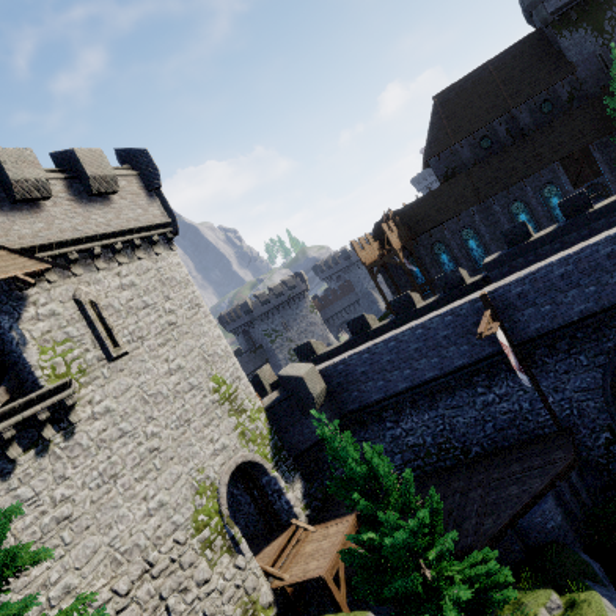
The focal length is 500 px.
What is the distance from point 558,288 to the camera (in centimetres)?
1955

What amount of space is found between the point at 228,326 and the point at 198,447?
203 feet

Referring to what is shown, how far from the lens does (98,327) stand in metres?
18.3

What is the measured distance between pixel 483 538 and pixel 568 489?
4.30 metres

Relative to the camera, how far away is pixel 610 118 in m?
37.2

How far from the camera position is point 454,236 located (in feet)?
148

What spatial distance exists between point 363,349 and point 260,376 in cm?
783

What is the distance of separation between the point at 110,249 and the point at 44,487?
8.72 m

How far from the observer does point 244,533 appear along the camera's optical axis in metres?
23.8

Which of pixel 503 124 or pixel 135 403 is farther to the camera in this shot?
pixel 503 124

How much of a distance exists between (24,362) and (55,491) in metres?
3.78

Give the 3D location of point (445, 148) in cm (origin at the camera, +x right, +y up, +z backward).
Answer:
(1322, 1528, -4561)

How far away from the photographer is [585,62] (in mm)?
39054

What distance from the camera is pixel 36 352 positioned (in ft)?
53.3

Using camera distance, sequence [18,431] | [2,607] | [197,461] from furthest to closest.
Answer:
[197,461] → [18,431] → [2,607]

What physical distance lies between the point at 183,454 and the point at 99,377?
4020mm

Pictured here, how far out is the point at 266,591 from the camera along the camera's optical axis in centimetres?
1894

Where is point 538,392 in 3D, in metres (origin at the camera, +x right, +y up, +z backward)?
(10.25, -3.68, -21.61)

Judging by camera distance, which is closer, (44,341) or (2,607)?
(2,607)

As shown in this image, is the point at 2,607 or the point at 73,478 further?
the point at 73,478

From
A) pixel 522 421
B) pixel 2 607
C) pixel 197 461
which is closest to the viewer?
pixel 2 607

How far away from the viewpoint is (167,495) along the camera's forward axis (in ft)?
58.9

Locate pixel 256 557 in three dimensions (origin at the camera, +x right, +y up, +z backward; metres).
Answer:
(-1.83, -9.66, -21.06)
